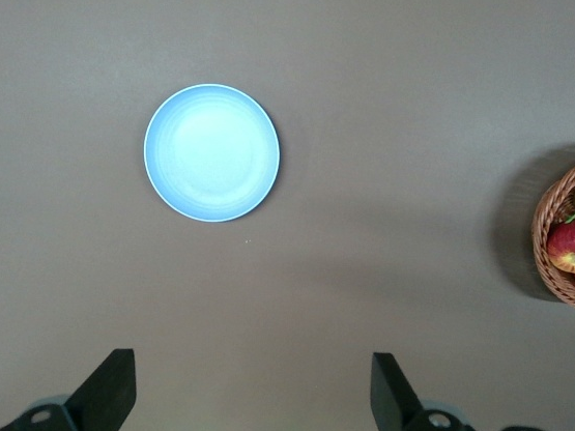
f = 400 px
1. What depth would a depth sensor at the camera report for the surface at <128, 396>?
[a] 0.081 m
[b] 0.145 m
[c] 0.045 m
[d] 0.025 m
b
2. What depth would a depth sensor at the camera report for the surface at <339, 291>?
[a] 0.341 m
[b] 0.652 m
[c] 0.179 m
b
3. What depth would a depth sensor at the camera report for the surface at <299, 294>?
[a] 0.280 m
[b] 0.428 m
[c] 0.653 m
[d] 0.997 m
c
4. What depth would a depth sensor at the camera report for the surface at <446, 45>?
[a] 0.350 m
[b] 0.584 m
b
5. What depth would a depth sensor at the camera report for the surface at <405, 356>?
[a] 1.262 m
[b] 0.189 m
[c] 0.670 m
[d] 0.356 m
c
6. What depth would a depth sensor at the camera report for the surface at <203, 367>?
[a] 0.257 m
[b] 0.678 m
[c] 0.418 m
b
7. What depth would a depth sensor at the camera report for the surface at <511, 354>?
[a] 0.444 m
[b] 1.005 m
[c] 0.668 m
c
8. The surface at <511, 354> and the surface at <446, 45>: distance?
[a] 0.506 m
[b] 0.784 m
a
